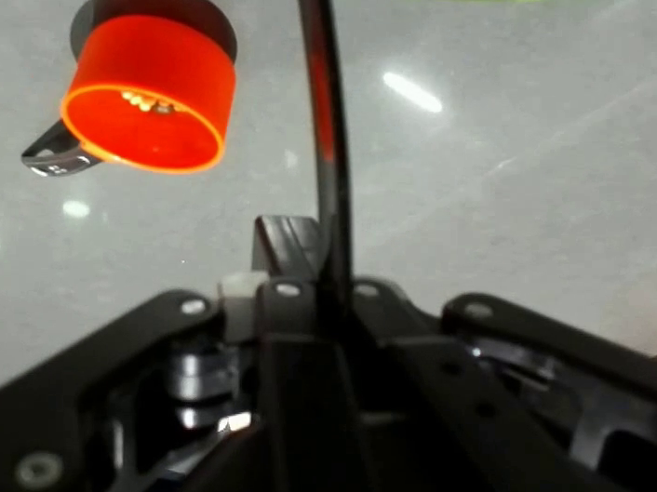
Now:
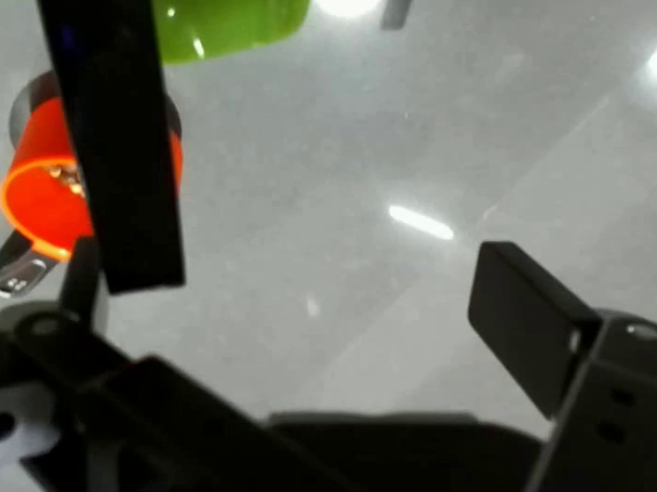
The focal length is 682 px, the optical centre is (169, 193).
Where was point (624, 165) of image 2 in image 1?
[639, 140]
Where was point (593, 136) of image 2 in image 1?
[619, 113]
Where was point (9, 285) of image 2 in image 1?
[50, 168]
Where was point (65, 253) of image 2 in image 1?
[111, 156]
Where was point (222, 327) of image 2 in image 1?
[235, 223]
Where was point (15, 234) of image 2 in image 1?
[61, 128]
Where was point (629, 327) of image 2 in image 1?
on the gripper
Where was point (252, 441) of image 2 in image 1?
on the gripper
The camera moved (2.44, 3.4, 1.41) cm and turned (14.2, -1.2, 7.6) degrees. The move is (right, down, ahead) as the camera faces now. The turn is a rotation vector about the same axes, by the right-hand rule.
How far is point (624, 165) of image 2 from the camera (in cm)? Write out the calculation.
Same point in image 1: (639, 140)
Lens distortion: small
Corrected for the turn = (639, 140) rotated by (-14.2, 1.2, -7.6) degrees = (660, 246)
Parallax in y = 246 − 165 = 81 px
Pixels from centre = 246 − 193 = 53 px
Depth = (focal length × move down − pixels from centre × move ahead) ÷ parallax = (682 × 3.4 − 53 × 1.41) ÷ 81 = (2318.8 − 74.73) ÷ 81 = 2244.07 ÷ 81 = 27.7 cm
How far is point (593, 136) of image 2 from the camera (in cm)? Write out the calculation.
Same point in image 1: (619, 113)
Lens distortion: small
Corrected for the turn = (619, 113) rotated by (-14.2, 1.2, -7.6) degrees = (632, 222)
Parallax in y = 222 − 136 = 86 px
Pixels from centre = 222 − 193 = 29 px
Depth = (focal length × move down − pixels from centre × move ahead) ÷ parallax = (682 × 3.4 − 29 × 1.41) ÷ 86 = (2318.8 − 40.89) ÷ 86 = 2277.91 ÷ 86 = 26.5 cm
